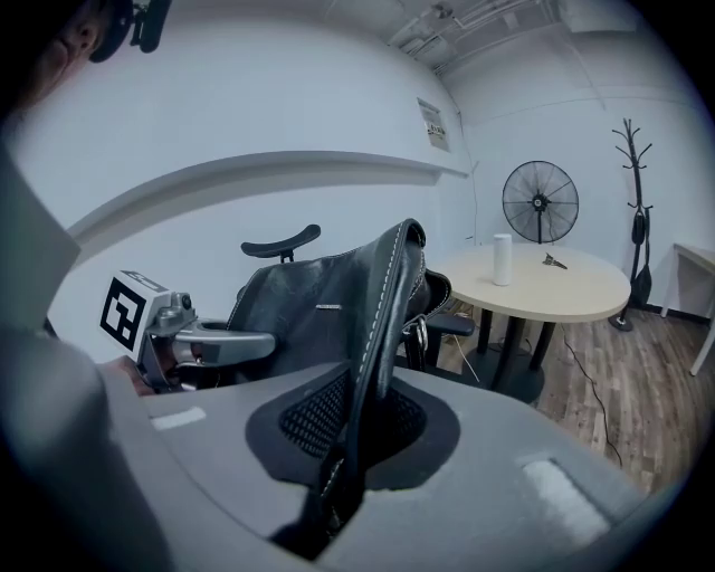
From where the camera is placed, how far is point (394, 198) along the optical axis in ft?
4.045

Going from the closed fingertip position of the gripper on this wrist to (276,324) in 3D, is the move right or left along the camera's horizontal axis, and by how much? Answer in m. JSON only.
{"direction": "left", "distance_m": 0.075}

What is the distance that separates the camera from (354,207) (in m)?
1.067

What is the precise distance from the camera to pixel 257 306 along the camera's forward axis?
0.163 m

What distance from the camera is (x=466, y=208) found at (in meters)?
1.652

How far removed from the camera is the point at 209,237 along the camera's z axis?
2.165 feet

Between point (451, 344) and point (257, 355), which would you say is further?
point (451, 344)

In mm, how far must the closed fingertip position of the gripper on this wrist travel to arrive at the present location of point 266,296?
115

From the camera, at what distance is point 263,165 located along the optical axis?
28.45 inches

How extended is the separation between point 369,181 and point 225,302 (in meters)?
1.182

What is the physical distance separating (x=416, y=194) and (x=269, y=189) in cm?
117.7

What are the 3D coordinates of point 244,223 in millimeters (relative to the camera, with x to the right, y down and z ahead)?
(-587, -309, 744)

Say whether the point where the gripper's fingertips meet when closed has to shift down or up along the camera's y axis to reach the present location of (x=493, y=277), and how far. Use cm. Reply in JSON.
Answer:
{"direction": "up", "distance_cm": 7.6}

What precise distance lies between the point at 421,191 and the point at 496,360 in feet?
4.948

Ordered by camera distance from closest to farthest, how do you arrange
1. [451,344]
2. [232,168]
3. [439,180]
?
[232,168] → [451,344] → [439,180]

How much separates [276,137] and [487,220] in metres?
2.095

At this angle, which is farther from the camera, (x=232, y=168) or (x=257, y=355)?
(x=232, y=168)

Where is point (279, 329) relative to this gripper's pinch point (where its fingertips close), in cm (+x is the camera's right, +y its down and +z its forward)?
(-7.1, -0.8, 4.9)

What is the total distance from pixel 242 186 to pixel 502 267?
3.892 feet

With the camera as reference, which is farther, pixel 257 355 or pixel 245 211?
pixel 245 211

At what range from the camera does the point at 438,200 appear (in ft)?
4.997

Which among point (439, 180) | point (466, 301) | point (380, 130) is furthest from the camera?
point (439, 180)

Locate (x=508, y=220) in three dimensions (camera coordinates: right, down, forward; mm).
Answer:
(1509, -637, 1302)

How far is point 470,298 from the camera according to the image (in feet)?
1.554

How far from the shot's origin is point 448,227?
162.5cm

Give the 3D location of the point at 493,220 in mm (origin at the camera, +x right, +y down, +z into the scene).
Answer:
(1505, -708, 1525)

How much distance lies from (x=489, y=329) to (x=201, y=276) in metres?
1.739
